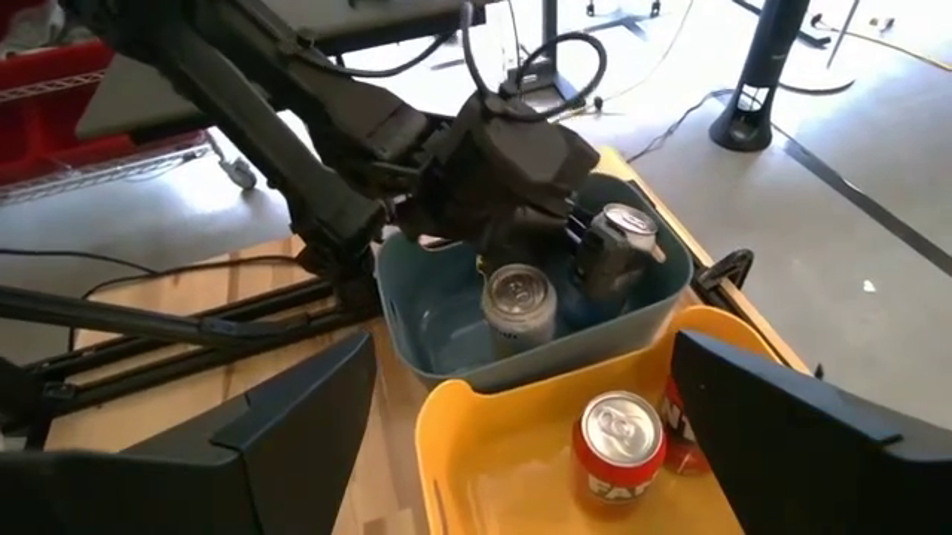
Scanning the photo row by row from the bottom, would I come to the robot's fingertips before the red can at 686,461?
No.
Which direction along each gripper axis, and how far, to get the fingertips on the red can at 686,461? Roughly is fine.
0.15 m right, 0.23 m down, 0.22 m forward.
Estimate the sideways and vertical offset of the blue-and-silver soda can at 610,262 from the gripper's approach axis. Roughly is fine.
0.08 m right, 0.07 m down.
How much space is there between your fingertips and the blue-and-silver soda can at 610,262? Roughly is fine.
0.27 m.
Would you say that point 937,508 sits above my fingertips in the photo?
No.
